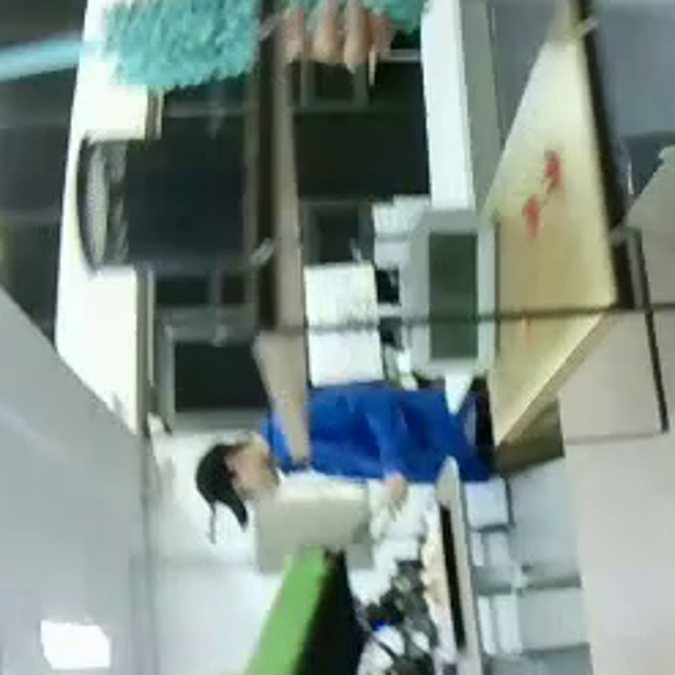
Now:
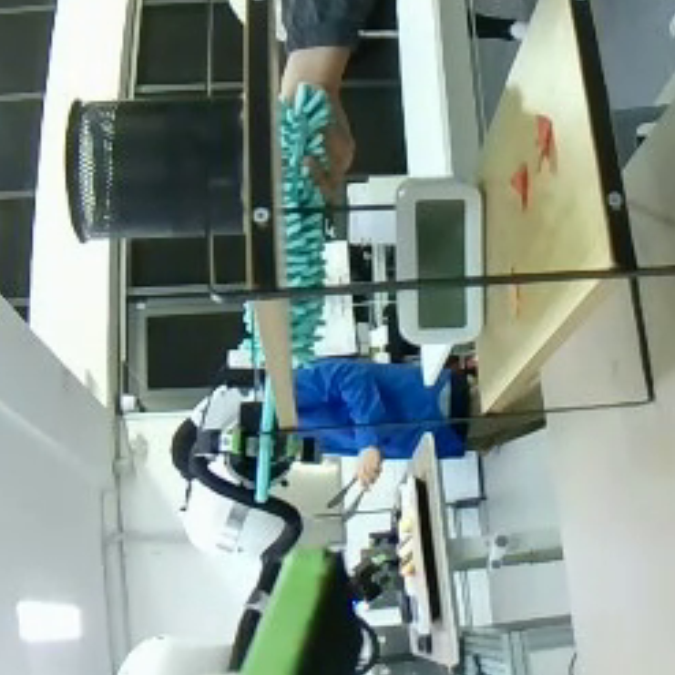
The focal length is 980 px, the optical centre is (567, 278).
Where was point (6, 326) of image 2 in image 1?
[33, 349]
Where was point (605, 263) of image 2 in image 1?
[607, 299]
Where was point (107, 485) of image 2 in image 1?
[135, 510]
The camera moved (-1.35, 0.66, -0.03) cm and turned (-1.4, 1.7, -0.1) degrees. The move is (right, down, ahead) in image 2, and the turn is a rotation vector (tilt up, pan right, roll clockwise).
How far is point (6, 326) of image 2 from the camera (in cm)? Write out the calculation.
Same point in image 1: (33, 349)
Lens distortion: too large to triangulate
Estimated depth: about 396.3 cm
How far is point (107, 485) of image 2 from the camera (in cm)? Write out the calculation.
Same point in image 1: (135, 510)
Lens distortion: too large to triangulate
Estimated depth: about 488.9 cm
